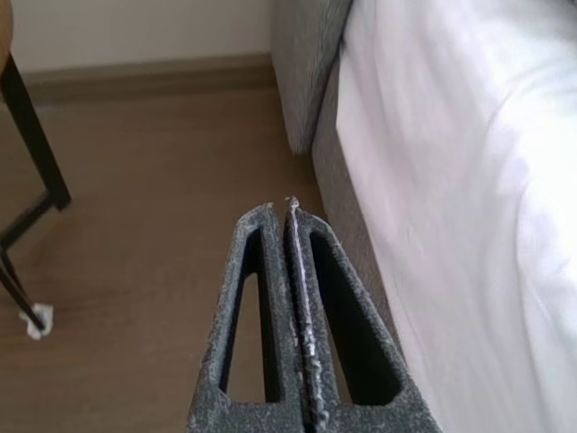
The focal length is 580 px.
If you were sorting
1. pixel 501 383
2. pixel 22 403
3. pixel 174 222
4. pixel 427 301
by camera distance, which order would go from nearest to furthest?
pixel 501 383, pixel 427 301, pixel 22 403, pixel 174 222

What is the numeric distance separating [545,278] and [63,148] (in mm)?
867

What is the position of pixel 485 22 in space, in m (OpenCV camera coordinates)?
(0.132, -0.131, 0.413)

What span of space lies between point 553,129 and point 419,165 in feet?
0.449

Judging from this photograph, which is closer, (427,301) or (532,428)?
(532,428)

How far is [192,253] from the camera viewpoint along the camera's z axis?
0.904 m

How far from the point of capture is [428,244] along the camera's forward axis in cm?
48.2

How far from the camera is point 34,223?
91.6cm

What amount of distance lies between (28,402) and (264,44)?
70.1cm

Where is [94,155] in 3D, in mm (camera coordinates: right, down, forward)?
(-344, -108, 995)

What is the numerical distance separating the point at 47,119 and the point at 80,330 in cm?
41.9

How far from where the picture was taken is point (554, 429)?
34.2 cm

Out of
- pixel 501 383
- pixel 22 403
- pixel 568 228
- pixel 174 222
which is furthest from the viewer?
pixel 174 222

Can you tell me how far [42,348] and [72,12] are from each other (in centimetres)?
53.3

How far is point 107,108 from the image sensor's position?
1.043 metres

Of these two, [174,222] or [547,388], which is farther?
[174,222]

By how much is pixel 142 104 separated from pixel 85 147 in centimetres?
13.4

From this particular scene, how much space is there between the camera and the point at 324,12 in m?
0.642

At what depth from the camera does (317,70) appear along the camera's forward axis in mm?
725

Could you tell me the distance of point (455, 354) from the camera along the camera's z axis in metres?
0.452

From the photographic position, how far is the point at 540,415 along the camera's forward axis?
35.4 cm

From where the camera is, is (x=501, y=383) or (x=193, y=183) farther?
(x=193, y=183)

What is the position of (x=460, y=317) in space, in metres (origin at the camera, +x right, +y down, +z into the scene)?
(0.127, 0.076, 0.441)
